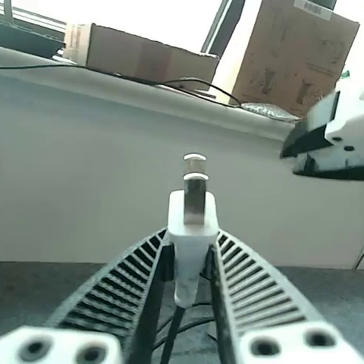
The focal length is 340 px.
Find the depth of point (138, 288).
1: 9.8 cm 2: 4.7 cm 3: 3.3 cm 4: 6.8 cm
1: 9.8 cm
Next: point (41, 167) or the white two-prong plug at (191, 216), which is closer to the camera?
1: the white two-prong plug at (191, 216) 2: point (41, 167)
1: the white two-prong plug at (191, 216)
Tell me the distance from the camera to point (349, 247).
1: 32.7 cm 2: 15.2 cm 3: 70.4 cm
3: 70.4 cm
